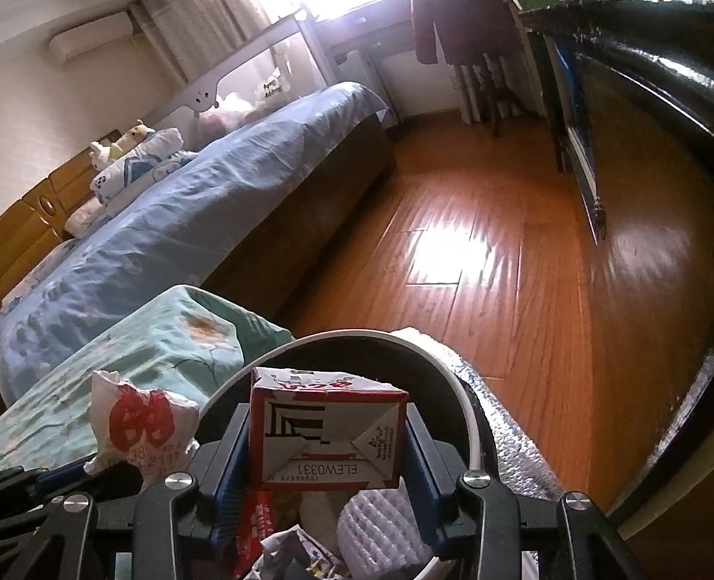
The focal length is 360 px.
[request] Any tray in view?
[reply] no
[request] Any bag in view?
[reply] yes
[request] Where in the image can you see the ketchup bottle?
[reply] not in the image
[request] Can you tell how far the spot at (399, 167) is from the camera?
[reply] around 176.4cm
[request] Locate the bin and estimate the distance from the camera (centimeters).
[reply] (468, 421), 16.1cm
